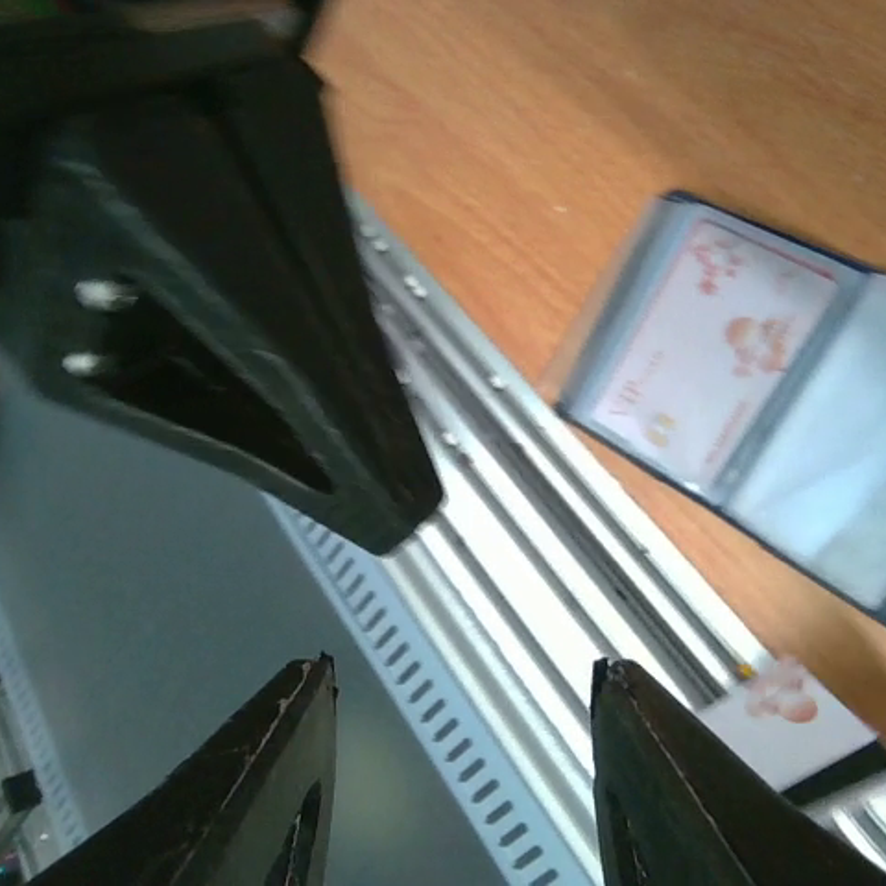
Gripper stays still; the card holder at 862,419 moves. Left or right in the image to align?
Left

which way from the gripper is the white credit card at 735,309 in the image, left or right?
Right

